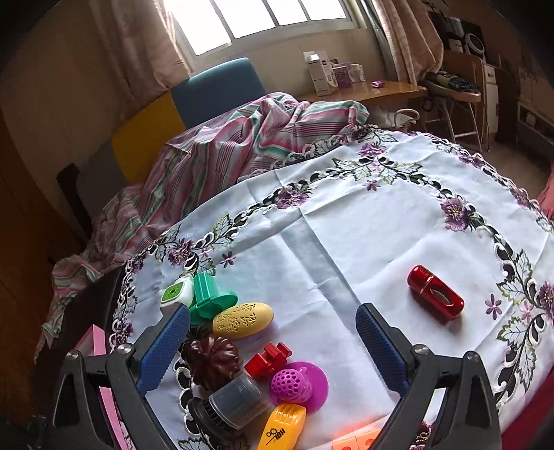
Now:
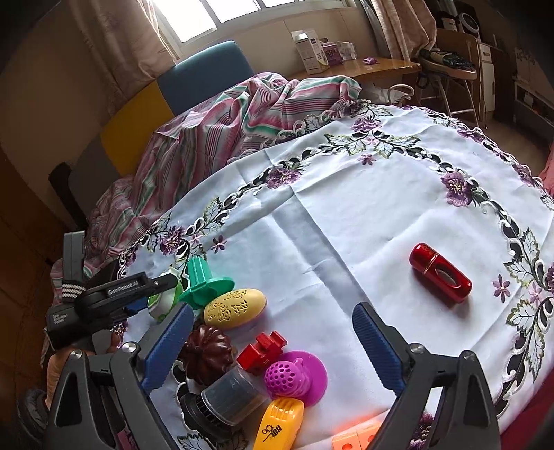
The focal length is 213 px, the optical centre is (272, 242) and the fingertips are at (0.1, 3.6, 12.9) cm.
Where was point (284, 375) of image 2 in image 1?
[291, 381]
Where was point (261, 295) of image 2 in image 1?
[269, 308]
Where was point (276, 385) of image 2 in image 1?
[282, 390]
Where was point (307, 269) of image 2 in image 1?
[313, 286]
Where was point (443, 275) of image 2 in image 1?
[438, 294]
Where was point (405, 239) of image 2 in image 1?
[404, 261]
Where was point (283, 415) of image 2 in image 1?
[287, 420]
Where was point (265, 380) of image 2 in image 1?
[272, 385]
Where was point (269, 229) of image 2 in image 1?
[277, 248]
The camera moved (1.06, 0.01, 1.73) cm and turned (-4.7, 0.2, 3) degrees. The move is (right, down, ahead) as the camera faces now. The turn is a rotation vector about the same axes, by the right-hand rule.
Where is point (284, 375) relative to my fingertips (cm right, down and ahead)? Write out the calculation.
In image 1: (291, 381)
Lens distortion: too large to triangulate
Depth ≈ 13.1 cm
Right of the camera ≈ 0.9 cm
Down from the camera ≈ 9.6 cm
Offset = (right, down, depth) - fingertips = (0.9, 9.6, 13.1) - (0.1, 3.6, 12.9) = (0.8, 6.0, 0.2) cm
Would the fingertips close on that exact spot? no
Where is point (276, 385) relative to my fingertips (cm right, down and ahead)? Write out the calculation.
In image 1: (282, 390)
Lens distortion: too large to triangulate
Depth ≈ 12.8 cm
Right of the camera ≈ 0.3 cm
Down from the camera ≈ 10.3 cm
Offset = (right, down, depth) - fingertips = (0.3, 10.3, 12.8) - (0.1, 3.6, 12.9) = (0.2, 6.7, -0.1) cm
Would the fingertips close on that exact spot? no
